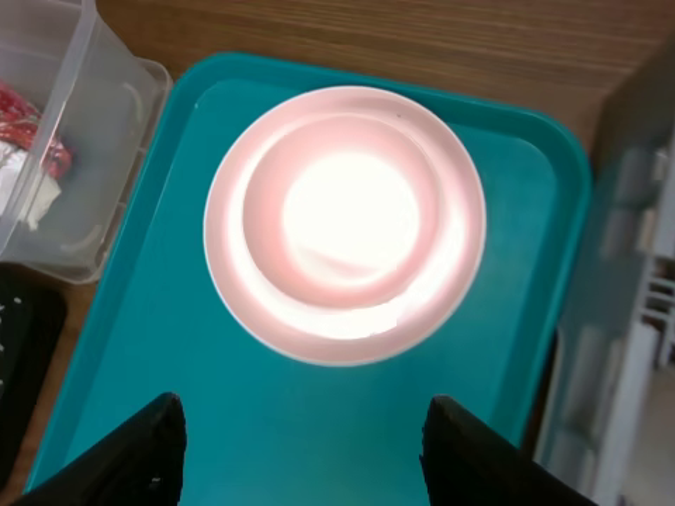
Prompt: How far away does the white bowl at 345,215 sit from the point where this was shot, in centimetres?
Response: 32.2

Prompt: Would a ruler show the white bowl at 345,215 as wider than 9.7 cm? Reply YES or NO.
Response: YES.

